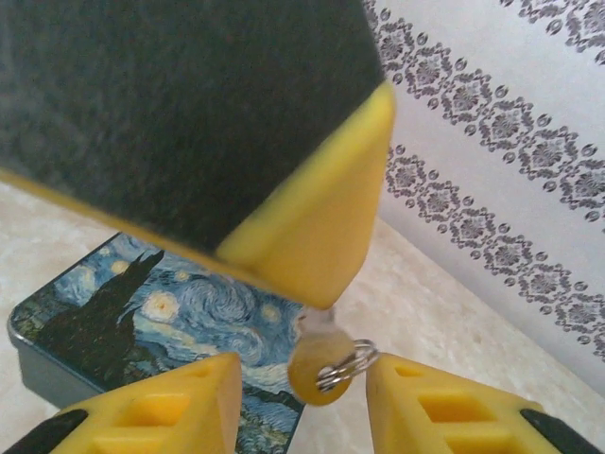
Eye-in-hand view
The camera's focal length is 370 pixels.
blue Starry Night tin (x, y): x=142, y=312
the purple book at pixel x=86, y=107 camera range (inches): Not visible.
